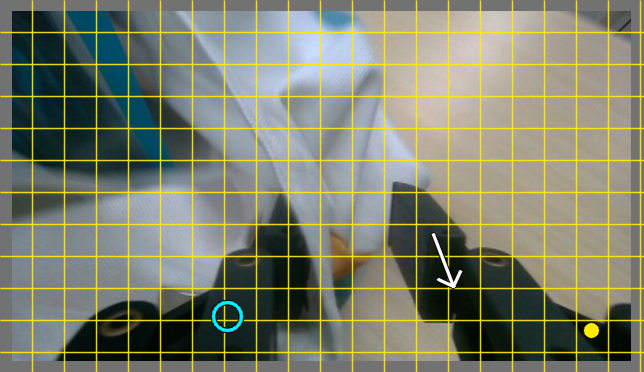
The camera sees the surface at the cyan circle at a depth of 5.3cm.
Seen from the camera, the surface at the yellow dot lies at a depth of 6.1cm.
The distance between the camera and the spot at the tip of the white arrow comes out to 7.5cm.
